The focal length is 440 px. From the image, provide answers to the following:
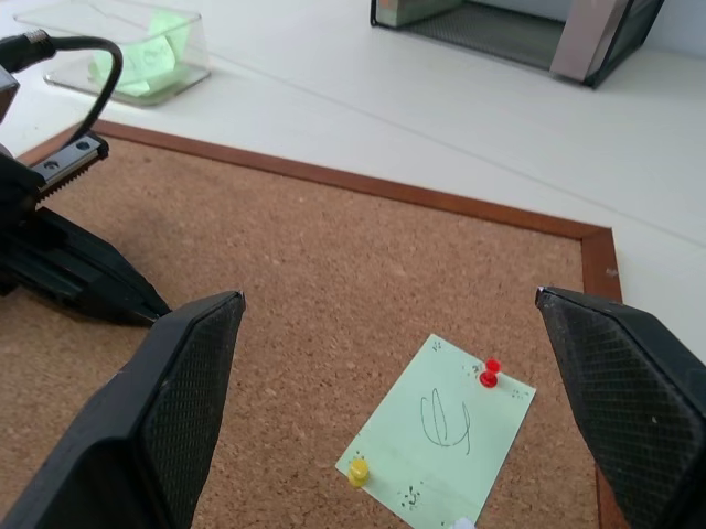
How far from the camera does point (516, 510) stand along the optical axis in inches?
5.95

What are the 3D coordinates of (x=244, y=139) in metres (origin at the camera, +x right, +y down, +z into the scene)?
(-0.085, -0.103, 0.355)

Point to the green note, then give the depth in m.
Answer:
[440,428], 0.172 m

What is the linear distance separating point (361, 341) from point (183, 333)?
0.133m

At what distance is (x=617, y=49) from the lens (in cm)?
44.7

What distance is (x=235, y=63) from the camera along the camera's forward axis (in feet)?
1.541

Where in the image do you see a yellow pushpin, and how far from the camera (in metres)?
[359, 473], 0.152 metres

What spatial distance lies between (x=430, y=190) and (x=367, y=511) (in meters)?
0.195

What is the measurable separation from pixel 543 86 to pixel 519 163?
167mm

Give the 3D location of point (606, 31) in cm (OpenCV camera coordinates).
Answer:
(24.9, -22.6, 41.6)

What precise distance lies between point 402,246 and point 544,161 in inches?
6.81

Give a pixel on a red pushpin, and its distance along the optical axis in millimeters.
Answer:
(491,374), 181 millimeters

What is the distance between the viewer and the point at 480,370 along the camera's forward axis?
0.626 feet

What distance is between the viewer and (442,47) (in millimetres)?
516

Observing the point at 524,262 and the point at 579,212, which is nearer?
the point at 524,262

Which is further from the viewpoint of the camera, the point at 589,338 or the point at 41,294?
the point at 41,294

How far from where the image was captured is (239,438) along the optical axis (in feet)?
0.544

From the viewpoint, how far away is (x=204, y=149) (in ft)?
1.025

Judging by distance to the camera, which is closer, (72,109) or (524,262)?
(524,262)

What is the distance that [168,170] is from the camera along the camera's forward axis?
0.967 ft
